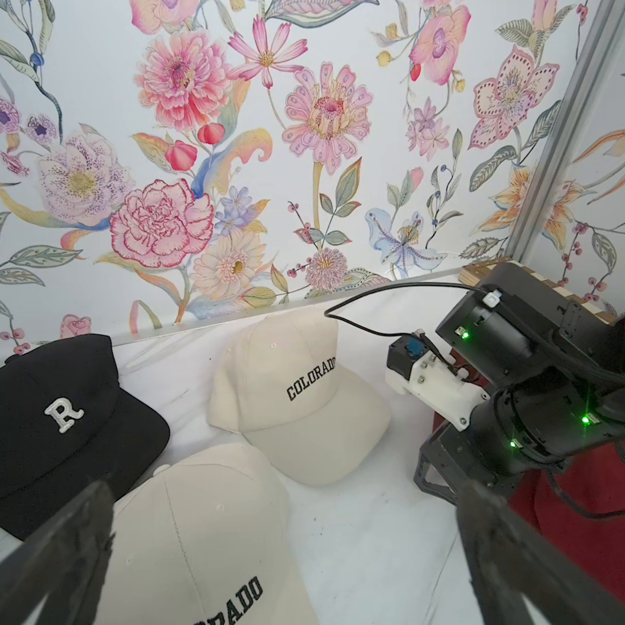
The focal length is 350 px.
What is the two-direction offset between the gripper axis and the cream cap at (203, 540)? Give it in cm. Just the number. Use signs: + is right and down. [-5.9, 16.2]
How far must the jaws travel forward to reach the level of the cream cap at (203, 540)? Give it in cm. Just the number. 8.8
